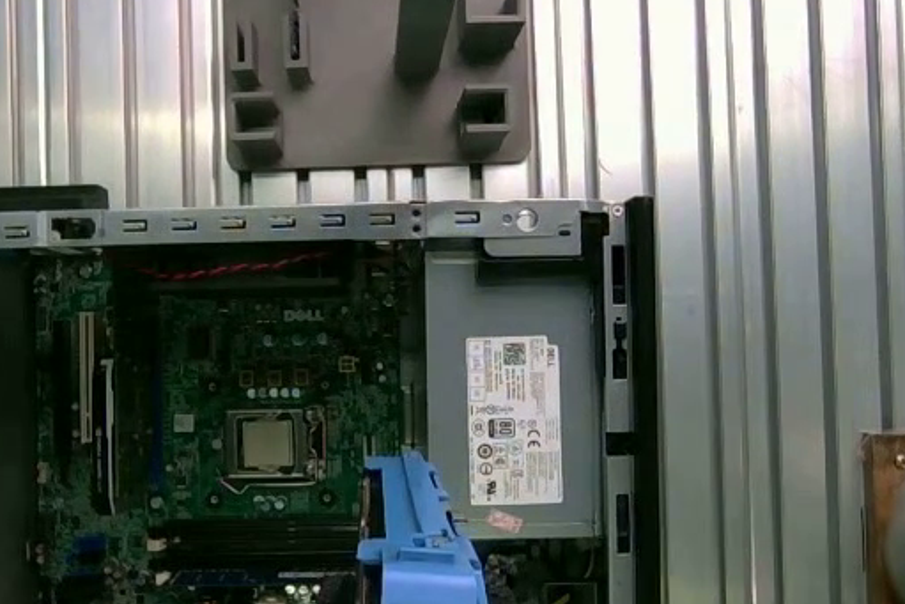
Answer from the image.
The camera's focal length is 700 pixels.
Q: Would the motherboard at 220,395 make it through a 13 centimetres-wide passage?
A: Nope
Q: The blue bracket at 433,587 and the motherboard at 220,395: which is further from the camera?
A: The motherboard is the more distant one.
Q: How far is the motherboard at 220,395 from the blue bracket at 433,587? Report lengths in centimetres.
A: About 36.5 centimetres.
